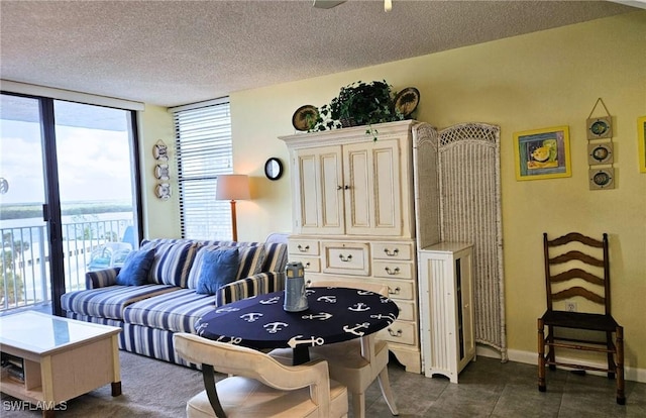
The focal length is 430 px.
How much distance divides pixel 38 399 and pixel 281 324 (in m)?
1.85

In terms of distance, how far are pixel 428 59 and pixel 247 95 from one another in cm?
198

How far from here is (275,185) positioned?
452 cm

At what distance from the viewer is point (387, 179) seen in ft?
10.6

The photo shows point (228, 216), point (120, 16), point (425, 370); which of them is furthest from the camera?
point (228, 216)

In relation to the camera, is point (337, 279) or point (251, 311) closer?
point (251, 311)

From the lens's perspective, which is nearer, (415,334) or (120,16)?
(120,16)

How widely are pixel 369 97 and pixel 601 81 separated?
1.57 meters

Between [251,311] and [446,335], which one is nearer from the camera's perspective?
[251,311]

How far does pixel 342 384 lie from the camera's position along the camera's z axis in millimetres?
2082

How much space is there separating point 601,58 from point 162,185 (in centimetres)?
454

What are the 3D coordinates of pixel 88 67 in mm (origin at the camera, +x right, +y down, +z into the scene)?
(-1932, -1167, 3566)

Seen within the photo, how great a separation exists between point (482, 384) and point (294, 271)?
5.66 feet

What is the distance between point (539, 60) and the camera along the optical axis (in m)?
3.12

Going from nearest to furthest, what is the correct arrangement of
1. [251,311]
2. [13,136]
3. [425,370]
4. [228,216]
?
[251,311] → [425,370] → [13,136] → [228,216]

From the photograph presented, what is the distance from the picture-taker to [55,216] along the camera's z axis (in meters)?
4.30

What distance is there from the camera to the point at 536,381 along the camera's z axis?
2906 millimetres

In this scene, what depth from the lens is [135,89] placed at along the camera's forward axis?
4.37m

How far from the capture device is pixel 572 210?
120 inches

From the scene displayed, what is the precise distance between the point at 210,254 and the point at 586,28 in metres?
3.41

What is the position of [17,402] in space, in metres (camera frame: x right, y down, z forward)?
(-2.03, 1.29, 2.88)

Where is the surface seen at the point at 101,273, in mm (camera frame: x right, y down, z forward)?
(-2231, 646, 4363)

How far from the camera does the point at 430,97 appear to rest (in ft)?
11.7
